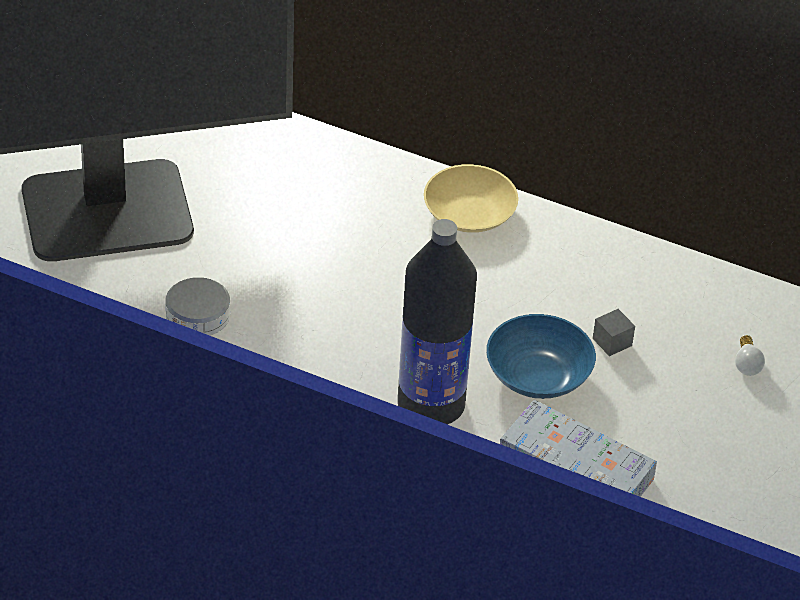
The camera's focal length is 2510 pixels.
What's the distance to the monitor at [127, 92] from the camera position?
About 3.32 m.

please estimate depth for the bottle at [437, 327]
3.08 m.

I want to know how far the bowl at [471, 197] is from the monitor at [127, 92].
I get 0.52 m.

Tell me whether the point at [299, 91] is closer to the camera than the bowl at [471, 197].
no

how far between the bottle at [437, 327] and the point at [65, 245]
I get 0.60 m.

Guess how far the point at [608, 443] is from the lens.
I'd estimate 3.16 m.

